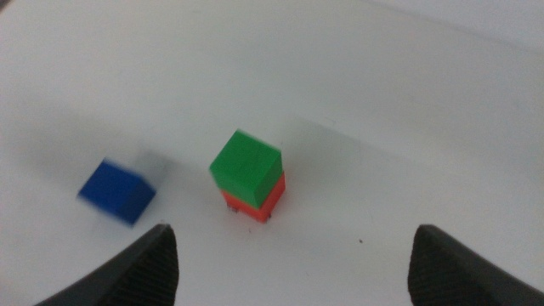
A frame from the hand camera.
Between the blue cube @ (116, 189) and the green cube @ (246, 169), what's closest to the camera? green cube
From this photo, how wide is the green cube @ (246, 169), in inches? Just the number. 2.6
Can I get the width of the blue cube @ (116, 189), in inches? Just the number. 2.6
